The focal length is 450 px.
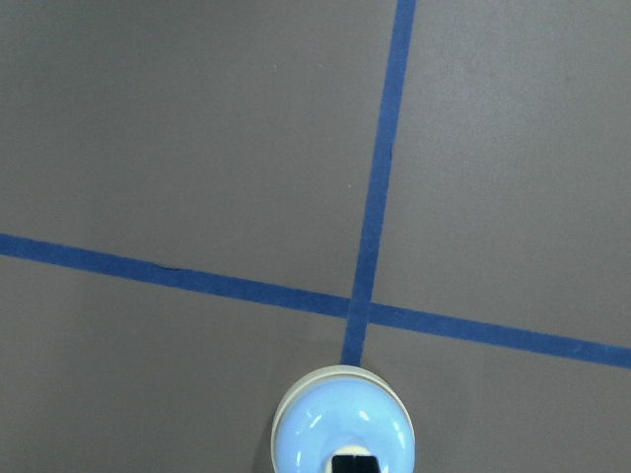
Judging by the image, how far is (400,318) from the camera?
0.220 m

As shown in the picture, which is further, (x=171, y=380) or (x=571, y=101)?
(x=571, y=101)

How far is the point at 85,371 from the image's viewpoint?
8.36 inches

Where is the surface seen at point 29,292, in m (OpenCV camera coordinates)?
(-0.136, 0.027, 0.215)

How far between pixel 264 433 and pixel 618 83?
0.829ft

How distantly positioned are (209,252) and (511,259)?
148mm

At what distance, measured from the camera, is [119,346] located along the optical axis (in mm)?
214

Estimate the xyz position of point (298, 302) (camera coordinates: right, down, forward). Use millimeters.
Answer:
(-8, 32, 219)

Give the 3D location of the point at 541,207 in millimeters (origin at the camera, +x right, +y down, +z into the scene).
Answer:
(114, -14, 228)

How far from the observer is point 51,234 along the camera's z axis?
0.716 ft

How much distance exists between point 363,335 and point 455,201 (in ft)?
0.264

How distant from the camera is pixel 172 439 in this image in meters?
0.211

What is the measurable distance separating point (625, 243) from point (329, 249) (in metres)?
0.149

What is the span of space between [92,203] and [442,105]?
7.10 inches

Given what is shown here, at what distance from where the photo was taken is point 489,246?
8.86 inches

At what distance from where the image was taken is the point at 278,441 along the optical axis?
19.0 centimetres

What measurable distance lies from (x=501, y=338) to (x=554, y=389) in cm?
3.5

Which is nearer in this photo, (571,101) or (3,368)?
(3,368)

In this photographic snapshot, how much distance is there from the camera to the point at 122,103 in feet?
0.741

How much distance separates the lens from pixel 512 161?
0.230 m
